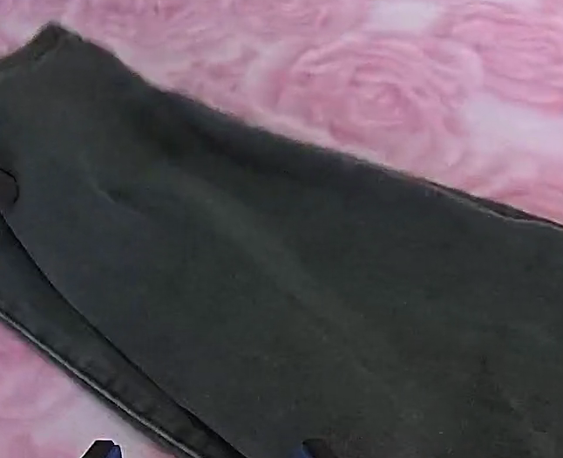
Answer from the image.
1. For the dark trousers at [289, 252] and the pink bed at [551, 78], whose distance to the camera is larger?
The pink bed.
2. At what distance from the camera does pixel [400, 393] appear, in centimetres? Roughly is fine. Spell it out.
Twenty-four centimetres.
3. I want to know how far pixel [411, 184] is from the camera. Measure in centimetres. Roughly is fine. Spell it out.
Thirty-one centimetres.
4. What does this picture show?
A dark grey garment that looks like folded trousers lies on a pink and white fabric with a rose pattern, with dark gripper tips just visible at the bottom edge.
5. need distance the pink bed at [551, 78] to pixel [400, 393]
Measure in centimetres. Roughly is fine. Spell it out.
Twenty-four centimetres.
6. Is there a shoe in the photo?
No, there is no shoe in view.
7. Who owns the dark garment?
The photo can't tell us who owns it.
